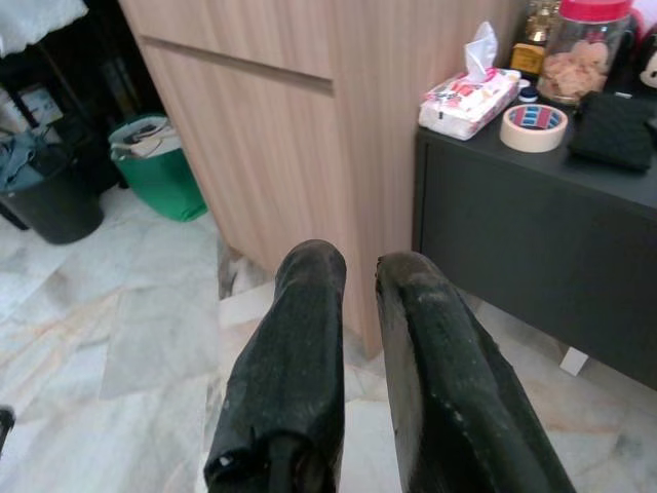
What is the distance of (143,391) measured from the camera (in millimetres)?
1009

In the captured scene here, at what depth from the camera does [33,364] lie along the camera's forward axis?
1117mm

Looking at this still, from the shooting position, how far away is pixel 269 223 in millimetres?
912

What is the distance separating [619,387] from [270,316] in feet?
3.512

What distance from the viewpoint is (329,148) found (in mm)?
595

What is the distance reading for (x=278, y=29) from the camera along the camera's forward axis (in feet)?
1.694

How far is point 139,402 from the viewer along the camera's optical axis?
0.992 meters

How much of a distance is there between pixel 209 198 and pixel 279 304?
1.071m

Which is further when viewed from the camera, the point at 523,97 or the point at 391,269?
the point at 523,97

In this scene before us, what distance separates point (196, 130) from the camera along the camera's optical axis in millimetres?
885

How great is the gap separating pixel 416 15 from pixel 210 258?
0.949m

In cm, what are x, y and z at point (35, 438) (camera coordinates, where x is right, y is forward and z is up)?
(-68.6, 97.1, -46.3)

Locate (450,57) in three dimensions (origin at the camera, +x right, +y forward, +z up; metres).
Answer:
(0.201, 0.669, 0.301)

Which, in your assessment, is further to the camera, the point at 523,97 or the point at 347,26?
the point at 523,97

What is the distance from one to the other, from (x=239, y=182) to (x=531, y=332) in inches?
30.25

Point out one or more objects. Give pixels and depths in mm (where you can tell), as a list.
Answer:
- wooden sideboard [307, 122]: 593 mm
- black low cabinet [534, 225]

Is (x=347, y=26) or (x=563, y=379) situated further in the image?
(x=563, y=379)

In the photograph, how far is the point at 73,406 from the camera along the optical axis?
101.2cm
